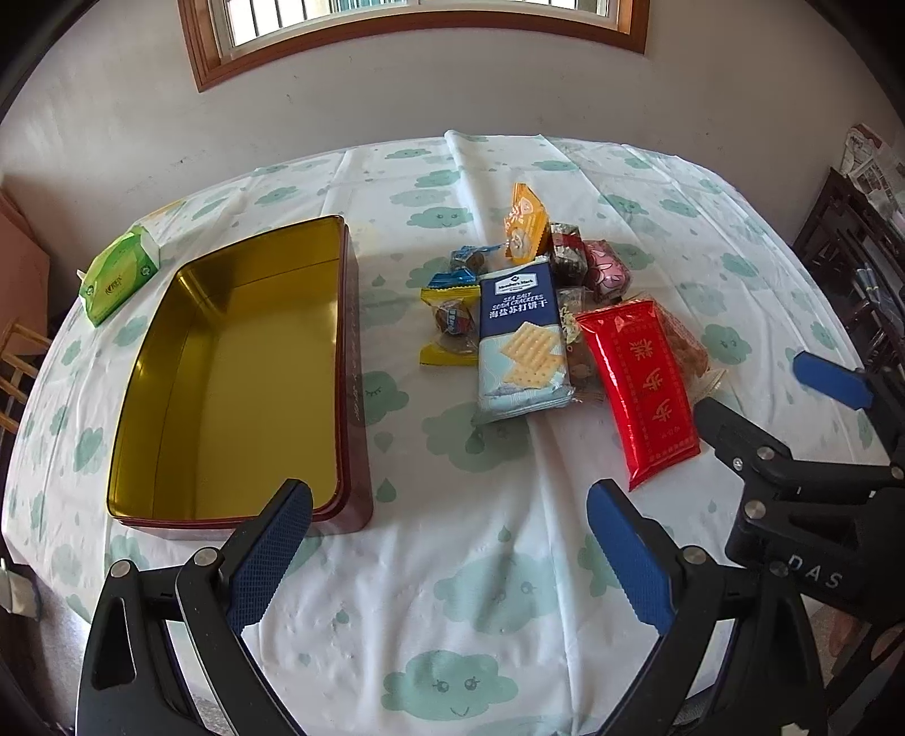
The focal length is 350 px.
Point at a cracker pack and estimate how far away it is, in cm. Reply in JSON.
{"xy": [523, 371], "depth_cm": 19.3}
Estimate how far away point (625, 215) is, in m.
0.33
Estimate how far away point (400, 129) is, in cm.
94.1
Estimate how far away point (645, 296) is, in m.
0.26
